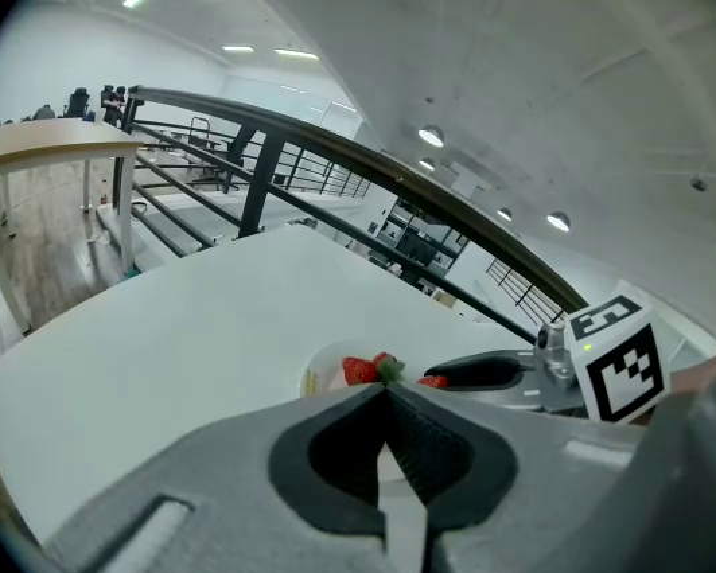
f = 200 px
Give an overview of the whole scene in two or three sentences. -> A white table stands beside a dark metal railing in a bright indoor space with ceiling lights. Red fruit with green leaves sits on a plate near the gripper in the foreground, and another gripper with a patterned marker cube is at the right. Beyond the railing are a wooden-topped table, a wood-look floor and office-like furniture.
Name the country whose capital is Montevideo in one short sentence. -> Montevideo is the capital of Uruguay.
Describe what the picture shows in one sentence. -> A gripper with black-lined jaws reaches over a white table toward red strawberries on a pale plate, with a second gripper bearing a black-and-white marker on the right.
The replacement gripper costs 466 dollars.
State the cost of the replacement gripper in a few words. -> 466 dollars
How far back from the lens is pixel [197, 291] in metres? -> 0.21
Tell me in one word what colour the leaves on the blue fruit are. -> Green, though the fruit is red.
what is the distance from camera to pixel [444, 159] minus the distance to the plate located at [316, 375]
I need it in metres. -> 5.37
